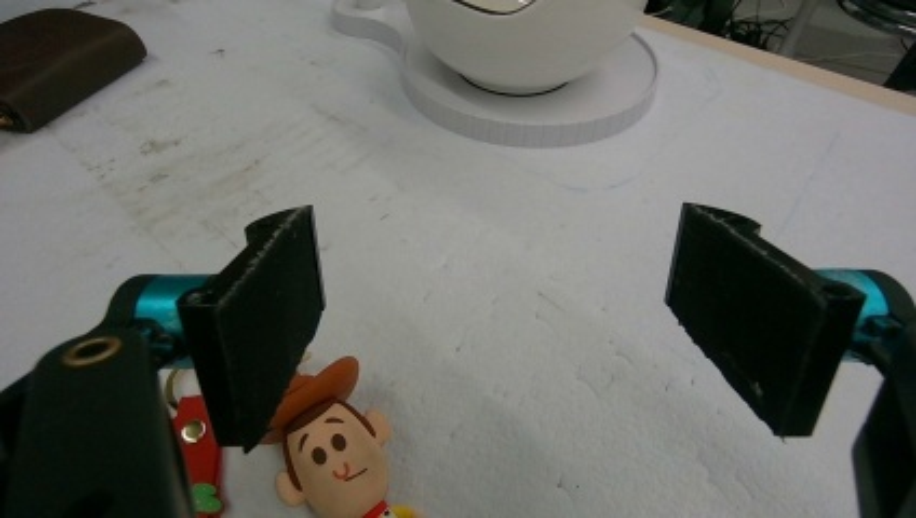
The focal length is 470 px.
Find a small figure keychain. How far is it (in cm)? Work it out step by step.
Pixel: (331, 439)
Edges: (285, 467), (390, 434)
Apparent size = √((390 - 285)² + (467 - 434)²) = 110 px
Physical size ≈ 3.1 cm
Depth = focal length × physical size / apparent size = 470 × 3.1 / 110 = 13.2 cm
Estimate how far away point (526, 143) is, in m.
0.259
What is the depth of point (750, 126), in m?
0.278
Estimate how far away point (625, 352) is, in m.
0.175
